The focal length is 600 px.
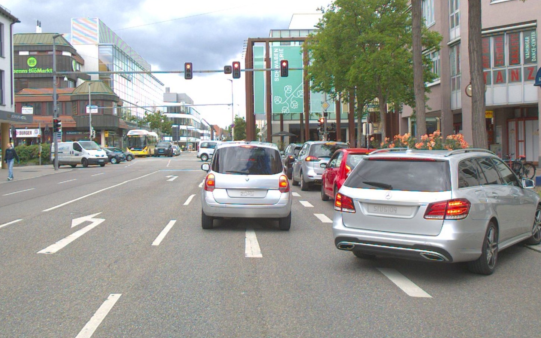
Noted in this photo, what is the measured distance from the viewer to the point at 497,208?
23.6 feet

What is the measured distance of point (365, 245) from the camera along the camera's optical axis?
7.32 meters

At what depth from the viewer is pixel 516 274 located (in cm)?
760

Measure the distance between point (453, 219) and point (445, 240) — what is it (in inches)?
9.5

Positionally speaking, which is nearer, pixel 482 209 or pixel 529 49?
pixel 482 209

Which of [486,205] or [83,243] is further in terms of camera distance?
[83,243]

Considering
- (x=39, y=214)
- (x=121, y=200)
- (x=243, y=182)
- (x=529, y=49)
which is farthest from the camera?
(x=529, y=49)

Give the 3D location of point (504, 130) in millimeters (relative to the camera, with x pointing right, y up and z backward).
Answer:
(13793, 2149, -36084)

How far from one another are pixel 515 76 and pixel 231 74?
16.6 m

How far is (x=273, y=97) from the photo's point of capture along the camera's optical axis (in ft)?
226

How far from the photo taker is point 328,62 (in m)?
27.6

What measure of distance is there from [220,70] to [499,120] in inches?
684

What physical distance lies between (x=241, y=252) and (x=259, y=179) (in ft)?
7.26

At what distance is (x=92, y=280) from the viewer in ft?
22.5

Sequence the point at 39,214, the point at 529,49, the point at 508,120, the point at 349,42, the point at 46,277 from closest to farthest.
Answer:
the point at 46,277
the point at 39,214
the point at 349,42
the point at 529,49
the point at 508,120

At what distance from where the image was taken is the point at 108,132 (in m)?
76.5

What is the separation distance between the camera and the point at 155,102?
226 feet

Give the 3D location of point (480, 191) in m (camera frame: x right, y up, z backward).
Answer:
(2.50, -0.26, -7.32)

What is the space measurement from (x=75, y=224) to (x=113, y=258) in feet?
11.2

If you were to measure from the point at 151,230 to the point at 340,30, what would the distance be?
18.4 metres

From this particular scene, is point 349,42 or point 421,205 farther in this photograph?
point 349,42

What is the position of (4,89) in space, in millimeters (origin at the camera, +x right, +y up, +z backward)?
(-18874, 5345, -42103)

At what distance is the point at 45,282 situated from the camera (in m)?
6.71
